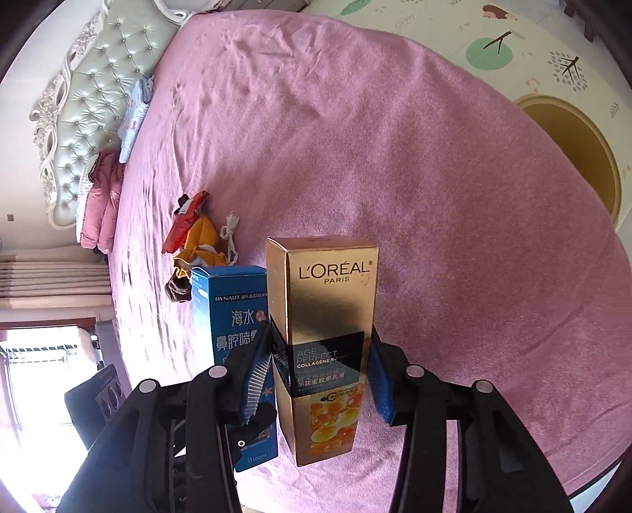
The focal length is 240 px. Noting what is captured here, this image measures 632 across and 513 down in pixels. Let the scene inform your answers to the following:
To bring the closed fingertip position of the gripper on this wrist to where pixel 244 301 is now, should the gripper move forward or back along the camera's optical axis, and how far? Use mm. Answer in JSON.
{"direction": "forward", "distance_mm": 37}

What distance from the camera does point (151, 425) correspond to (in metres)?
0.05

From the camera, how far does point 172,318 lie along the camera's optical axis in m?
0.45

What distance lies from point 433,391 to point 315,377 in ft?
0.16

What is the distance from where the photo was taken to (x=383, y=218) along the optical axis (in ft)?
0.57

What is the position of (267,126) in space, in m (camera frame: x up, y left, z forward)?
(0.166, 0.056, 0.252)

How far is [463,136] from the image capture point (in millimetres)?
134

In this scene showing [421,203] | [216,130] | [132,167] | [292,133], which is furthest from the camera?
[132,167]

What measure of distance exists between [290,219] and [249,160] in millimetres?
110

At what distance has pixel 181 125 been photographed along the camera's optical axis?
0.43 m

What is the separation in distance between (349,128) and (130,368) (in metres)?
1.65

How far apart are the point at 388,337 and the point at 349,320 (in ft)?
0.30

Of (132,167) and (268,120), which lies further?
(132,167)

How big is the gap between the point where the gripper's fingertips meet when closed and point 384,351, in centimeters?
4.7

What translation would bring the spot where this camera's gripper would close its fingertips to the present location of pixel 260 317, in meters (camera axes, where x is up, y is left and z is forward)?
(-0.002, 0.041, 0.044)

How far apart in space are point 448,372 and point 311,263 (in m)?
0.13

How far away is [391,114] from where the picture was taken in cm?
16.5

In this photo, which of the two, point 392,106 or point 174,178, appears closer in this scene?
point 392,106

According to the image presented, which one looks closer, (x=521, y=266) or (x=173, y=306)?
(x=521, y=266)

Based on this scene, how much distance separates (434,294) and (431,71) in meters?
0.19

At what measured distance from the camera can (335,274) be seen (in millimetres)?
86

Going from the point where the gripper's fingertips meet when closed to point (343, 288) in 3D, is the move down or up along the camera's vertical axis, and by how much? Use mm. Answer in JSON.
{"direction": "up", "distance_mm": 28}

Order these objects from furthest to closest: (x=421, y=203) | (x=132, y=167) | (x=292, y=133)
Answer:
(x=132, y=167)
(x=292, y=133)
(x=421, y=203)

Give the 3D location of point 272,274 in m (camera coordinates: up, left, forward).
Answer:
(-0.004, 0.017, 0.099)

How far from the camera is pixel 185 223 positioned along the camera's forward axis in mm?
296

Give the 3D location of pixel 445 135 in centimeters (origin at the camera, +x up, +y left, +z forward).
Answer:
(9.5, -9.7, 14.1)

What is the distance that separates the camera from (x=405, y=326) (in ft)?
0.53
